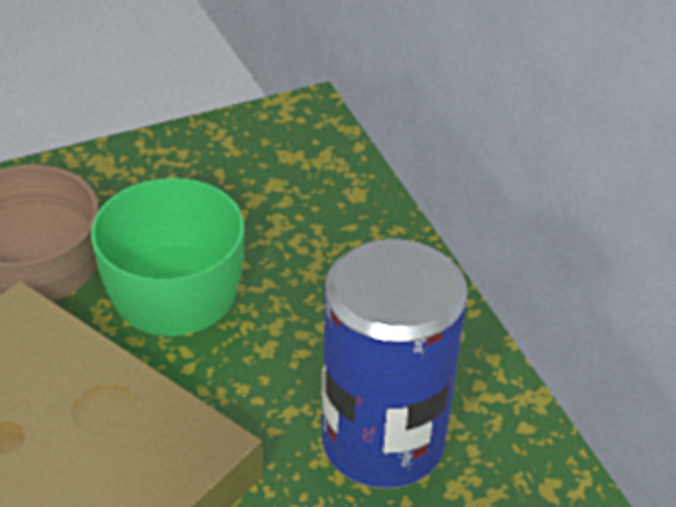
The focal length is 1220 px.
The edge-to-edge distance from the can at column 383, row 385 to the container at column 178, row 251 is 4 inches.
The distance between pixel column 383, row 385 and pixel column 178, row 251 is 9 inches.
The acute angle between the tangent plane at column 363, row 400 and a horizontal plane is 90 degrees.
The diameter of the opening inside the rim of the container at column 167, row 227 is 3 inches.
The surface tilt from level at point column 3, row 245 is 0 degrees.
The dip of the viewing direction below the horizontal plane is 43 degrees.
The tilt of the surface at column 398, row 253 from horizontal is 0 degrees.
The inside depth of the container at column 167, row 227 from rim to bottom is 2 inches.
